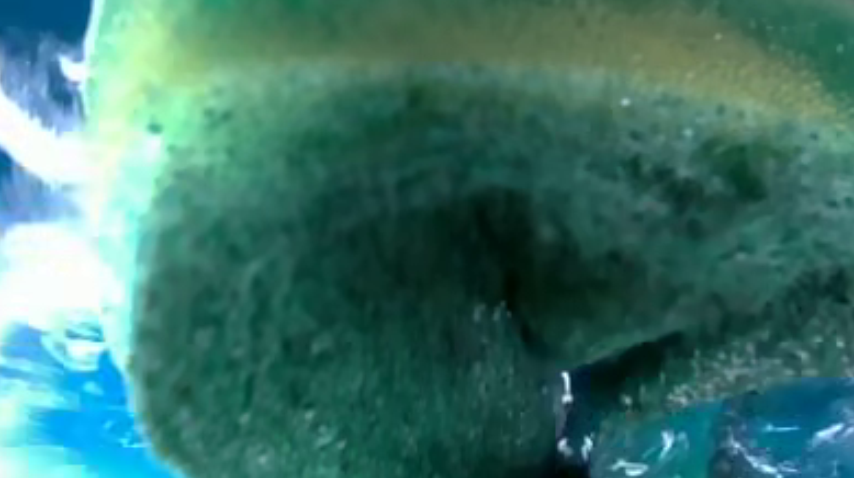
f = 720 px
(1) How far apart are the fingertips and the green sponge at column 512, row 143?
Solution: 5.2 centimetres
